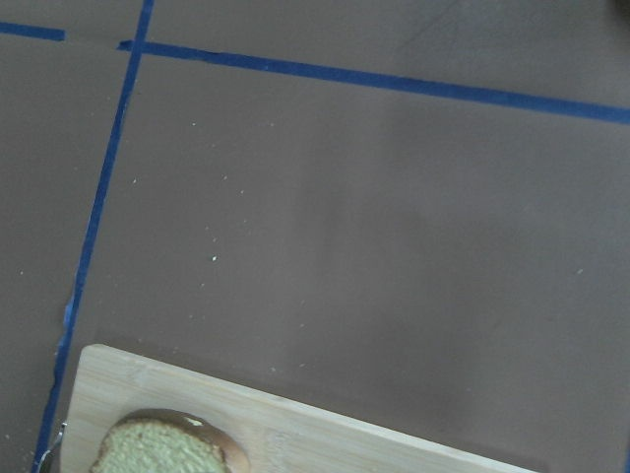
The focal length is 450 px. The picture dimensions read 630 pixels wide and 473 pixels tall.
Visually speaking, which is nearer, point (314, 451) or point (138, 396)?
point (314, 451)

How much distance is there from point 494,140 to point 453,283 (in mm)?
101

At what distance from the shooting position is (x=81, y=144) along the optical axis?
37.9 centimetres

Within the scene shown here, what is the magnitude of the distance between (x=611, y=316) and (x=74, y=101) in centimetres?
43.4

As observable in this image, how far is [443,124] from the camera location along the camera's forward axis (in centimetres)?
31.7

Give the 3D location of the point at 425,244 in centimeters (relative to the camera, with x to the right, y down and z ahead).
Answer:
(7.6, 0.7, 31.4)

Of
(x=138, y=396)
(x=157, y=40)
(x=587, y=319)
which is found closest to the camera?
(x=587, y=319)

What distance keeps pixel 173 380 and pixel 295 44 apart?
10.46 inches

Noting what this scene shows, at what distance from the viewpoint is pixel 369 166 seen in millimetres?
326

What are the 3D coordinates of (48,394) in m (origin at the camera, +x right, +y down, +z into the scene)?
(-0.218, 0.130, 0.369)

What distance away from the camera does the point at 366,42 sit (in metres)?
0.333

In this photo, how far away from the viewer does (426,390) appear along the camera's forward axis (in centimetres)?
30.7

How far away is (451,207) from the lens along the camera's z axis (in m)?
0.312

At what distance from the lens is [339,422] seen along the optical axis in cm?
30.7

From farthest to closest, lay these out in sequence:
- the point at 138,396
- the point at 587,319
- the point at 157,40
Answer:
the point at 157,40, the point at 138,396, the point at 587,319

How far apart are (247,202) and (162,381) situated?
14.6 centimetres

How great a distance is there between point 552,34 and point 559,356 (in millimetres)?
213

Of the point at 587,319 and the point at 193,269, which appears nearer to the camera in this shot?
the point at 587,319

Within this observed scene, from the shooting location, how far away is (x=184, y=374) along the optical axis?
0.332m

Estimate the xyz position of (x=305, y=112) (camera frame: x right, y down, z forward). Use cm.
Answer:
(-0.8, -9.1, 33.9)

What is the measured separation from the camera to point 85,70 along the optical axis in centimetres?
38.3

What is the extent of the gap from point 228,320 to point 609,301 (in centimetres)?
25.8

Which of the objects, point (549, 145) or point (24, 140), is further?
point (24, 140)
